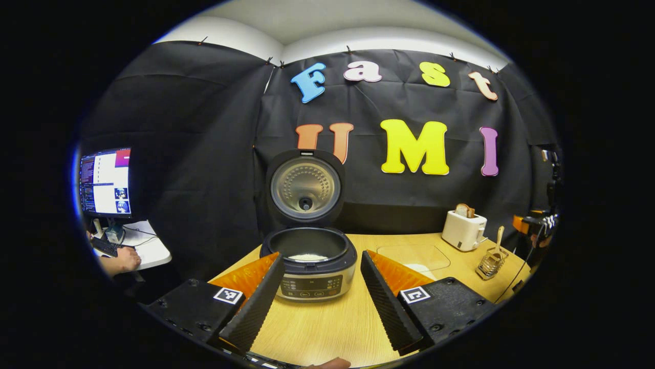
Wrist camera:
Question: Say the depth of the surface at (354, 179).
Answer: The surface at (354, 179) sits 737 mm from the camera.

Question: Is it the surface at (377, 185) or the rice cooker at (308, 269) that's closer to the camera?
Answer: Between the surface at (377, 185) and the rice cooker at (308, 269), the one that comes first in depth is the rice cooker at (308, 269).

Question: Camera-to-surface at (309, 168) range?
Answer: By my estimate, the surface at (309, 168) is 405 mm from the camera.

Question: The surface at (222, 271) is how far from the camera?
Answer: In this image, the depth of the surface at (222, 271) is roughly 701 mm.

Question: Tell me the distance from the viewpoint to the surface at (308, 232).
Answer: The range from the camera to the surface at (308, 232) is 408 mm.

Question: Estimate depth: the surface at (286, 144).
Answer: The scene depth at the surface at (286, 144) is 835 mm.

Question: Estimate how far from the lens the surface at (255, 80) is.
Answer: The surface at (255, 80) has a depth from the camera of 797 mm.

